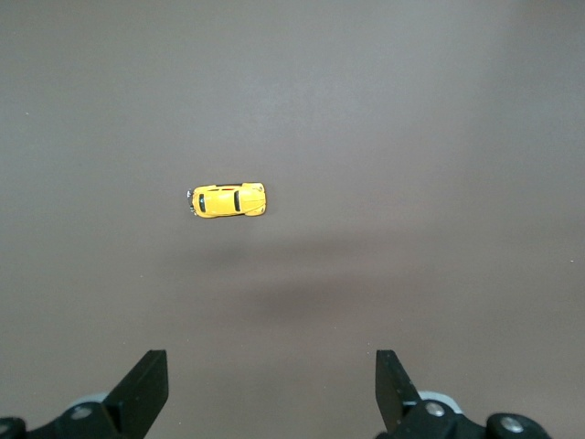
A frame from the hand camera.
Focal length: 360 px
In this image, is the car @ (228,200) narrower than 4 inches? Yes.
depth of the car @ (228,200)
(Unit: inches) 19.5
longest dimension the car @ (228,200)
(Unit: inches) 4.2
